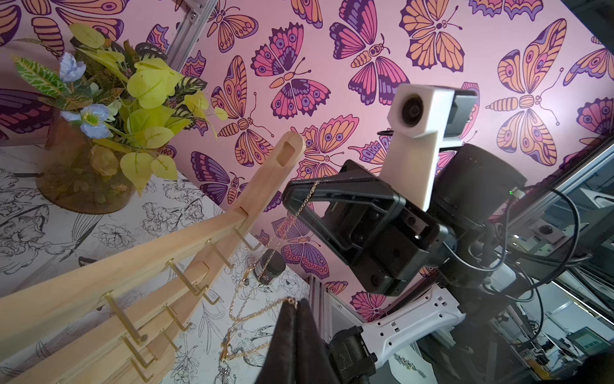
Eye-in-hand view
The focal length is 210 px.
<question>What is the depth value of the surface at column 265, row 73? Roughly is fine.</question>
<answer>24 in</answer>
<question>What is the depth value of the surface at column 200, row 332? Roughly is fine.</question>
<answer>15 in</answer>
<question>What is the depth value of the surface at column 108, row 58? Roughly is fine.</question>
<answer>13 in</answer>
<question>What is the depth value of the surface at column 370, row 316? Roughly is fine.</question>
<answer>31 in</answer>
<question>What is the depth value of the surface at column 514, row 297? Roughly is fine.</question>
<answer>14 in</answer>
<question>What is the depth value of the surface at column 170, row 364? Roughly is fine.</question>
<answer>13 in</answer>
